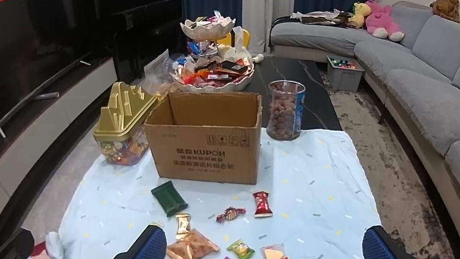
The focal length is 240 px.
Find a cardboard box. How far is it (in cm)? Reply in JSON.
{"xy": [201, 137], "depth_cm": 44.9}
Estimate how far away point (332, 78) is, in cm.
183.0
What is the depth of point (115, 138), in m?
0.50
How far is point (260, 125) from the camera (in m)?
0.47
